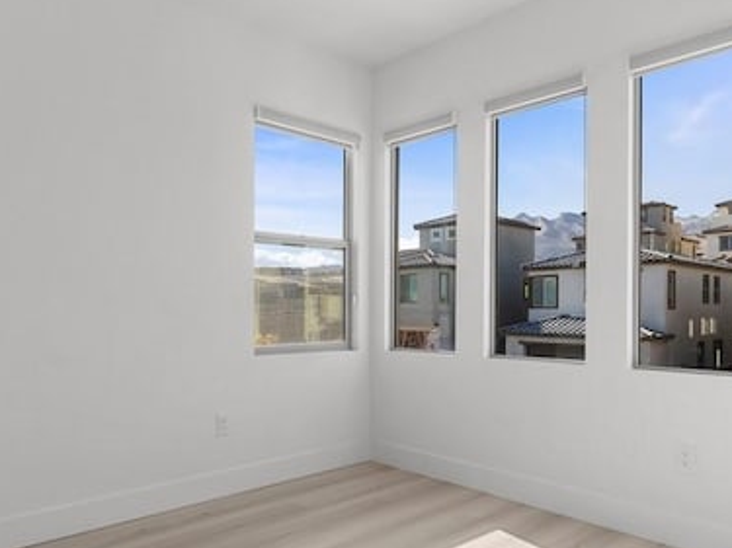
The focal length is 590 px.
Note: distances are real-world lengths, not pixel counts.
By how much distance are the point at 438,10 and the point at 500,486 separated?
290cm

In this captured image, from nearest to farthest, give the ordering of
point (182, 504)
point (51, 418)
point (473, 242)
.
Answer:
point (51, 418)
point (182, 504)
point (473, 242)

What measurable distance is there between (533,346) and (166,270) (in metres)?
2.20

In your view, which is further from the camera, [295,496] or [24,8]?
[295,496]

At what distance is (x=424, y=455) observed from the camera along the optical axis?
13.3ft

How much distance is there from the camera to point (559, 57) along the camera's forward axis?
11.7 feet

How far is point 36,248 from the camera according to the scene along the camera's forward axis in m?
2.70

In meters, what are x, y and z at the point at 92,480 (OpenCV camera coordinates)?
(-1.42, 1.07, 2.85)

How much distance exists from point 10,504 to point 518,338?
2.93 metres

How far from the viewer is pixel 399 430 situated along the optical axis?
4231mm

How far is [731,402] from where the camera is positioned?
9.45 ft

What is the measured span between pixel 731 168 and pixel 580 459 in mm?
1610

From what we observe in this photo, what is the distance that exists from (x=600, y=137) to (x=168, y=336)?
2.58 m

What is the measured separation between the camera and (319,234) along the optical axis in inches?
167

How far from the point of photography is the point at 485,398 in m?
3.77

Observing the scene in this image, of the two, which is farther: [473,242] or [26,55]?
[473,242]

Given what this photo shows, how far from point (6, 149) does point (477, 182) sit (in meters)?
2.69

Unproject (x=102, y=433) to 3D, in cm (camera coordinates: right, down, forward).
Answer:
(-138, 84, 290)

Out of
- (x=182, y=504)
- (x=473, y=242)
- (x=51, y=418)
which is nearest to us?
(x=51, y=418)

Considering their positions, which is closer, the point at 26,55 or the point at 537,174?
the point at 26,55

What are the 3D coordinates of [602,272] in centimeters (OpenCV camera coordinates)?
(123, 0, 334)

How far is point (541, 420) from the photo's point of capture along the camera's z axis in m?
3.51

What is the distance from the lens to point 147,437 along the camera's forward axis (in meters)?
3.09
